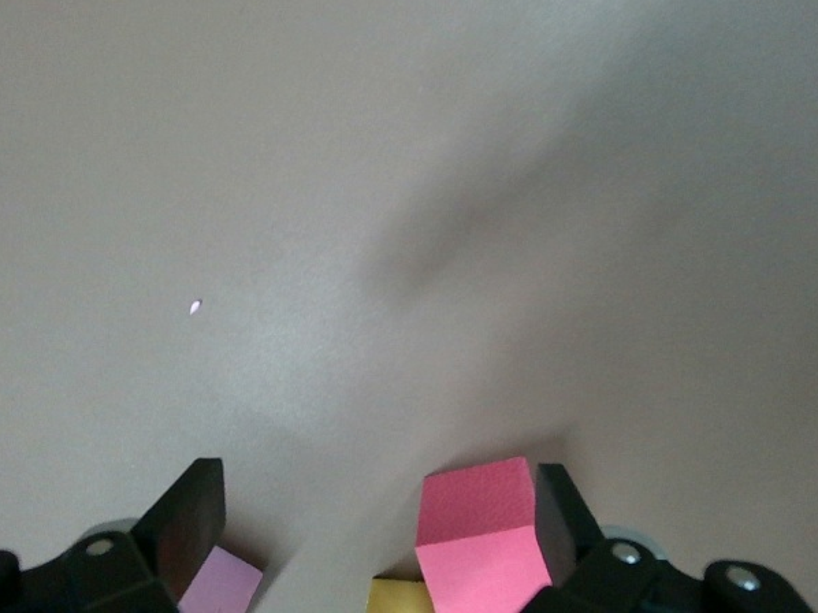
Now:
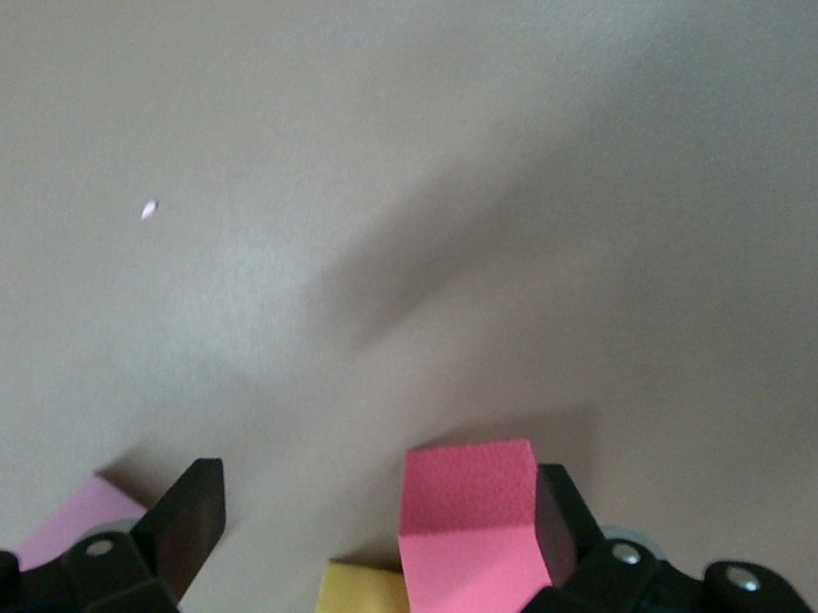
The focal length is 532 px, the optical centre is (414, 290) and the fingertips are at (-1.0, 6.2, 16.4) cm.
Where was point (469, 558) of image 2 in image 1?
[478, 562]
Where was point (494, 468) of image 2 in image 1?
[495, 483]
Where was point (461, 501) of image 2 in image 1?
[468, 513]
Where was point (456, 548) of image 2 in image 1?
[465, 553]
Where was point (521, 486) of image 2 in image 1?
[519, 496]
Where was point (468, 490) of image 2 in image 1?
[474, 503]
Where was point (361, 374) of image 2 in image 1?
[378, 416]
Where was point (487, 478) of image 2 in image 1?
[489, 492]
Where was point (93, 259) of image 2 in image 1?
[157, 351]
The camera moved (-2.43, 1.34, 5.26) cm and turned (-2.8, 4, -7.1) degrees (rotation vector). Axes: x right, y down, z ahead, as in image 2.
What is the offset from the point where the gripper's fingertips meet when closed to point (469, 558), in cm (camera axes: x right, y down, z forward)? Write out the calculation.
Same point in image 1: (478, 562)
Lens distortion: small
Corrected for the turn = (478, 562) rotated by (2.8, -4, 7.1) degrees = (408, 532)
Parallax in x = 408 − 469 = -61 px
Pixels from centre = 408 − 414 = -6 px
Depth = (focal length × move right − pixels from centre × move ahead) / parallax = (532 × (-2.43) − (-6) × 5.26) / (-61) = (-1292.76 − (-31.56)) / (-61) = -1261.2 / (-61) = 20.7 cm
Right of the camera = (x − centre x) × depth / focal length = (469 − 414) × 20.7 / 532 = 2.1 cm
Down from the camera = (y − centre y) × depth / focal length = (558 − 290) × 20.7 / 532 = 10.4 cm
Offset = (right, down, depth) − fingertips = (2.1, 10.4, 20.7) − (-1.0, 6.2, 16.4) = (3.1, 4.2, 4.3) cm
Between the fingers? no
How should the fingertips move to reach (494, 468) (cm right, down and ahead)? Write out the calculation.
Same point in image 1: (495, 483)
Lens distortion: small
Corrected for the turn = (495, 483) rotated by (2.8, -4, 7.1) degrees = (434, 459)
Parallax in x = 434 − 494 = -60 px
Pixels from centre = 434 − 414 = 20 px
Depth = (focal length × move right − pixels from centre × move ahead) / parallax = (532 × (-2.43) − 20 × 5.26) / (-60) = (-1292.76 − 105.2) / (-60) = -1397.96 / (-60) = 23.3 cm
Right of the camera = (x − centre x) × depth / focal length = (494 − 414) × 23.3 / 532 = 3.5 cm
Down from the camera = (y − centre y) × depth / focal length = (468 − 290) × 23.3 / 532 = 7.8 cm
Offset = (right, down, depth) − fingertips = (3.5, 7.8, 23.3) − (-1.0, 6.2, 16.4) = (4.5, 1.6, 6.9) cm
Between the fingers? no
